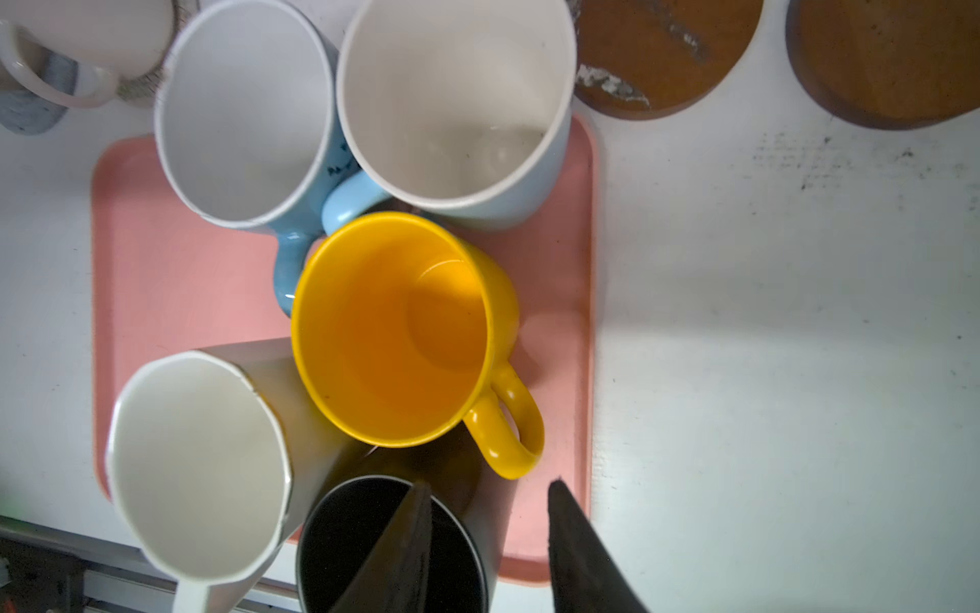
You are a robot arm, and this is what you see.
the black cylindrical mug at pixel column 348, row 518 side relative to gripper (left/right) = left
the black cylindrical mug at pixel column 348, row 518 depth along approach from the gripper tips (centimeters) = 3
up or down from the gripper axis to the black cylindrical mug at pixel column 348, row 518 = down
